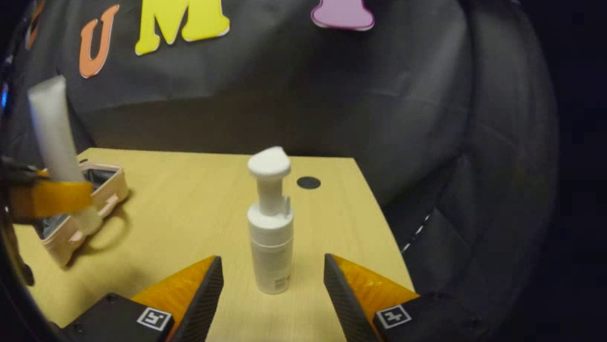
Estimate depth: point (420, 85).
about 24.3 inches
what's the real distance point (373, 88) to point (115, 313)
about 27.7 inches
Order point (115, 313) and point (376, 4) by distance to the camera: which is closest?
point (115, 313)
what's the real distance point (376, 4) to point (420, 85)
about 11.2 inches
